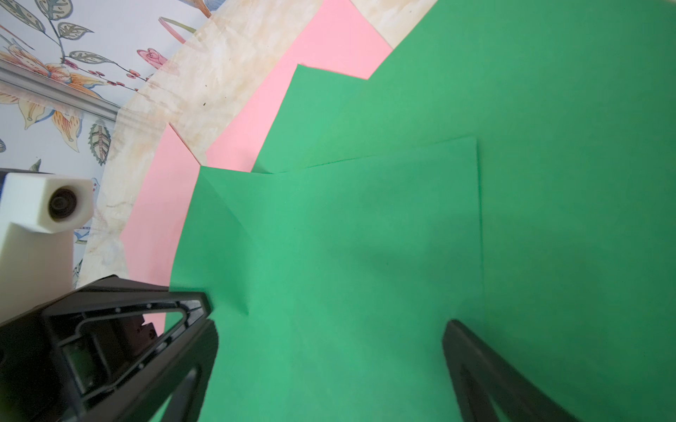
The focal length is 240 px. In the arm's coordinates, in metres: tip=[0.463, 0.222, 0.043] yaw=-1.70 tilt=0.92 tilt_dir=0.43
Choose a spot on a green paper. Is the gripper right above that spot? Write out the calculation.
Green paper: pixel (332, 257)
Spot straight below the gripper: (362, 326)
Error right in the image ≈ -0.017 m
Error up in the image ≈ 0.031 m
Image right, in the arm's axes = (cos(yaw), sin(yaw)) = (cos(-1.70), sin(-1.70)) = (-0.129, -0.992)
Image up, in the arm's axes = (-sin(yaw), cos(yaw)) = (0.992, -0.129)
Move = error right × image right + error up × image up = -0.017 × (-0.129, -0.992) + 0.031 × (0.992, -0.129) = (0.033, 0.013) m
Goal = tip + move = (0.463, 0.222) + (0.033, 0.013) = (0.496, 0.235) m
Length of the move = √(0.033² + 0.013²) = 0.035 m
Lined up (within 0.02 m)? 0.035 ≥ 0.02, so no
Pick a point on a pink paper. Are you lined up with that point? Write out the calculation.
Pink paper: pixel (151, 233)
Spot straight below the gripper: (362, 326)
Error right in the image ≈ -0.299 m
Error up in the image ≈ 0.067 m
Image right, in the arm's axes = (cos(yaw), sin(yaw)) = (cos(-1.70), sin(-1.70)) = (-0.129, -0.992)
Image up, in the arm's axes = (-sin(yaw), cos(yaw)) = (0.992, -0.129)
Move = error right × image right + error up × image up = -0.299 × (-0.129, -0.992) + 0.067 × (0.992, -0.129) = (0.105, 0.288) m
Goal = tip + move = (0.463, 0.222) + (0.105, 0.288) = (0.568, 0.510) m
Length of the move = √(0.105² + 0.288²) = 0.307 m
Lined up (within 0.02 m)? 0.307 ≥ 0.02, so no
